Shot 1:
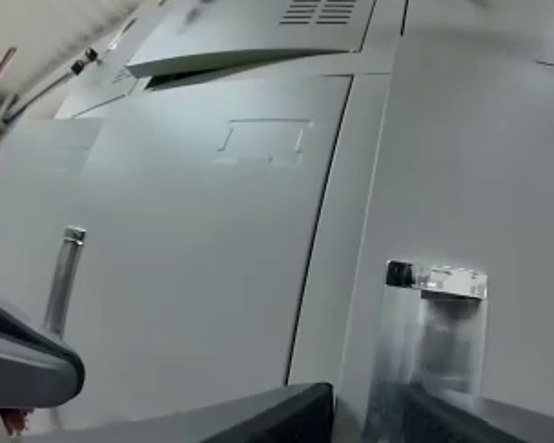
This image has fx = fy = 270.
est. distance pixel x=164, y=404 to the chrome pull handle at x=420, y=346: 6.2 inches
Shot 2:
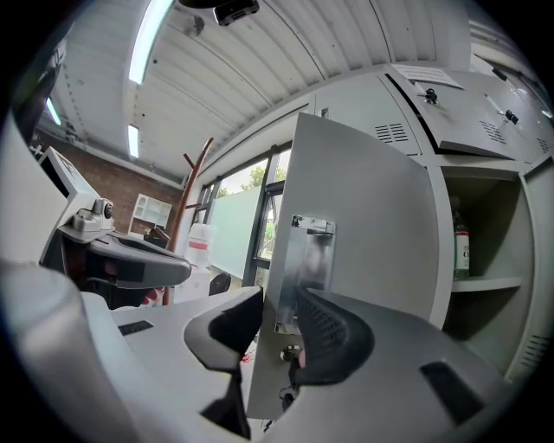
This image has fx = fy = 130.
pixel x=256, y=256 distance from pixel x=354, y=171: 56.1 inches
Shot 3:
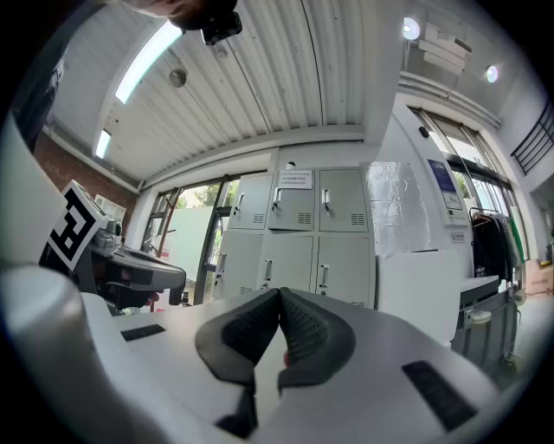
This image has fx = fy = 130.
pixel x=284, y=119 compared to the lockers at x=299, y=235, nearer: the lockers at x=299, y=235
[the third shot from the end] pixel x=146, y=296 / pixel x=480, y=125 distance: 9.4 inches
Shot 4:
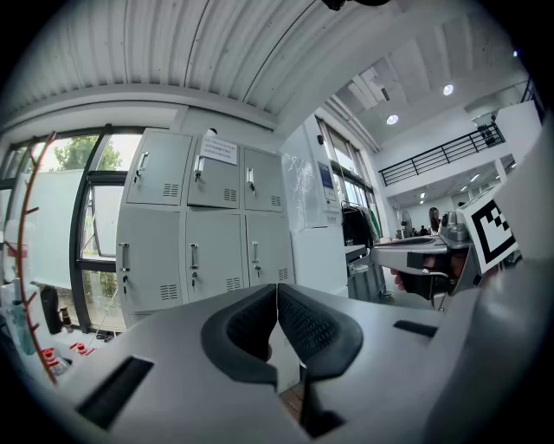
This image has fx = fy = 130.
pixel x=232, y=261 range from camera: 24.0 inches
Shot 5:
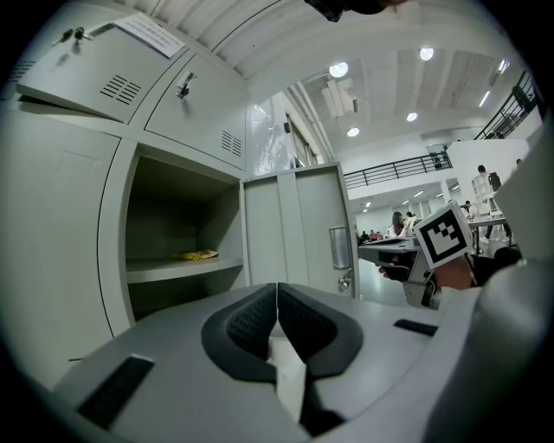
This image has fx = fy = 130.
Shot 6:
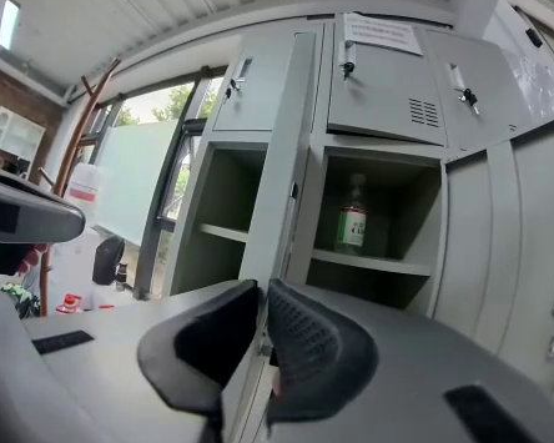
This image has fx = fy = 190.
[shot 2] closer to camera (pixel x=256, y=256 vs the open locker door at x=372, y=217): the open locker door at x=372, y=217
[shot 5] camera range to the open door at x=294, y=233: 11.3 inches
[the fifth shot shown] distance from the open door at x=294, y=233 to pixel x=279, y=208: 2.7 inches
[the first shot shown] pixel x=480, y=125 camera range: 4.9 inches
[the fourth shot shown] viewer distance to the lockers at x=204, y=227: 22.3 inches
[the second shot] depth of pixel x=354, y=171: 5.0 inches
